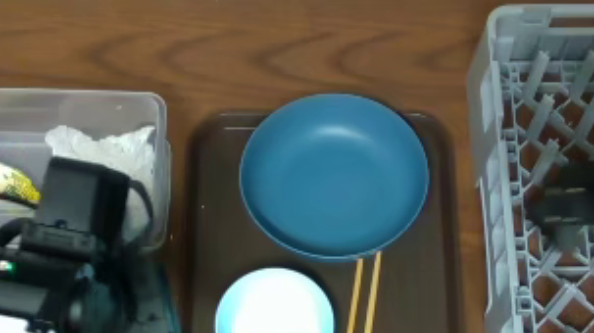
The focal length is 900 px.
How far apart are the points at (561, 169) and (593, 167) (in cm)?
2.3
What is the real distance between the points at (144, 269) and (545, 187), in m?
0.32
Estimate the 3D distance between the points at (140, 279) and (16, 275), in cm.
18.1
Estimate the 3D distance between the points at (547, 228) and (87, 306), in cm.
35.1
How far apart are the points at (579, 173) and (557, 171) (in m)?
0.01
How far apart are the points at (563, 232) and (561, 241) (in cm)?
0.7
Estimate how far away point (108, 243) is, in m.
0.62
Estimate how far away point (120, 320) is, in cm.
67.1
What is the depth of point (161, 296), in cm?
70.7
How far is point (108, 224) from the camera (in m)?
0.62
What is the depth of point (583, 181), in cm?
64.9
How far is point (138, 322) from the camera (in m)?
0.71
